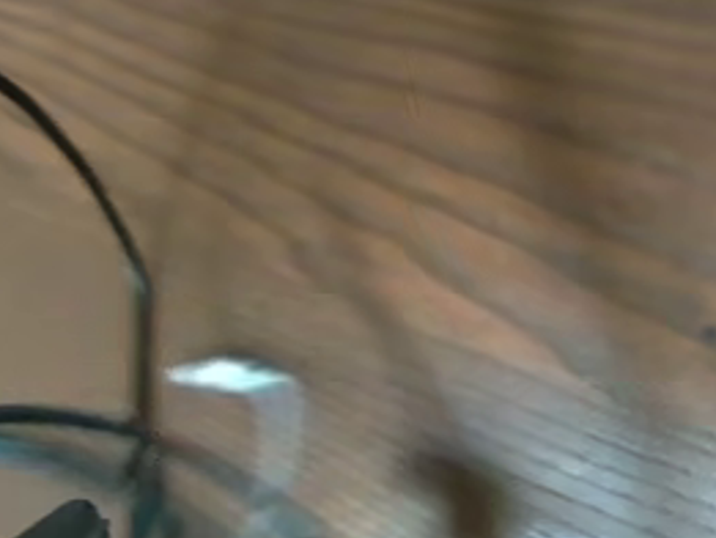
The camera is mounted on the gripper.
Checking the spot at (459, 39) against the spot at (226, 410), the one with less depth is the spot at (459, 39).
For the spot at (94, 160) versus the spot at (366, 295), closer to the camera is the spot at (366, 295).
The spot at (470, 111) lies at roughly 23.8 centimetres from the camera.
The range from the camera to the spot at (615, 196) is 21.1 centimetres.
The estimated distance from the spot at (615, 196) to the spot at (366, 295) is 7.8 centimetres.
